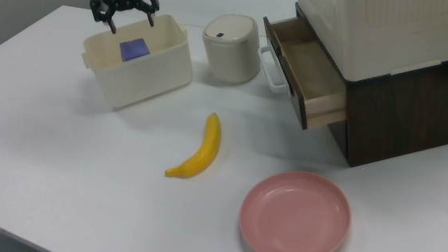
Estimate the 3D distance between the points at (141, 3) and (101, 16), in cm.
10.1
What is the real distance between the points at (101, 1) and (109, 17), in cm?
4.4
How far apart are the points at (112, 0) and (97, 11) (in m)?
0.05
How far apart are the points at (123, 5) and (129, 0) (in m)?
0.02
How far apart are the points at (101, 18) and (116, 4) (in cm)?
6.3
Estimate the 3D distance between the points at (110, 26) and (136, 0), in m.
0.10
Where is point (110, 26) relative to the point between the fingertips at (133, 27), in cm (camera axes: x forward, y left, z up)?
-2.6, 4.9, 0.0
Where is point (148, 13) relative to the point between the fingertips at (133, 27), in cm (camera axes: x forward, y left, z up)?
-3.7, -4.5, 3.1
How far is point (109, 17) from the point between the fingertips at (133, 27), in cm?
6.8
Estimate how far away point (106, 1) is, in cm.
109.9
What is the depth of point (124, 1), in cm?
110.6
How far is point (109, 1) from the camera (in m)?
1.10
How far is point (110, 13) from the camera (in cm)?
111.5
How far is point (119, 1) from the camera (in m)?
1.10
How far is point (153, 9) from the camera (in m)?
1.13
